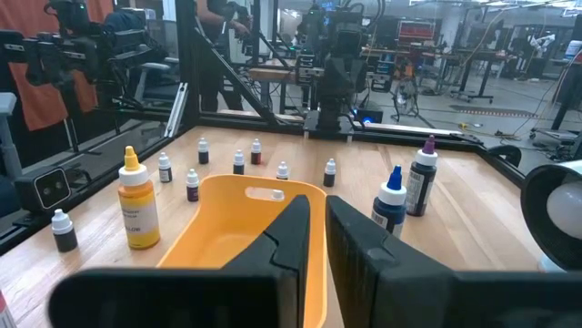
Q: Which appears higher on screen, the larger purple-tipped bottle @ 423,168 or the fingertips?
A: the larger purple-tipped bottle @ 423,168
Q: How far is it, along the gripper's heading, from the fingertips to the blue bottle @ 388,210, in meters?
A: 0.177 m
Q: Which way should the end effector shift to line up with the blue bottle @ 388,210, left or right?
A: right
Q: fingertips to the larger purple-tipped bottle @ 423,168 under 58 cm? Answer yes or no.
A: yes
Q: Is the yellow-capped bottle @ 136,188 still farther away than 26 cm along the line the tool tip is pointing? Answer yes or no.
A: no
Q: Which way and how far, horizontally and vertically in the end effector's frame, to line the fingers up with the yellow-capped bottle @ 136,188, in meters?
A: left by 0.172 m; down by 0.078 m
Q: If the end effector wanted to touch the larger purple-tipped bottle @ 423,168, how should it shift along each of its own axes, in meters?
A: right by 0.175 m; down by 0.096 m; forward by 0.288 m
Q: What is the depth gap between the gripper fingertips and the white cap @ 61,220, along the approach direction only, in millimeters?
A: 179 mm
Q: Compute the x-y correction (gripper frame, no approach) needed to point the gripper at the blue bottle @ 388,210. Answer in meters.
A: right by 0.092 m; down by 0.099 m
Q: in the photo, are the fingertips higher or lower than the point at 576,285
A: higher
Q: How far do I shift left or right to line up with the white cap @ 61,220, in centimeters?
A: left by 25.7 cm
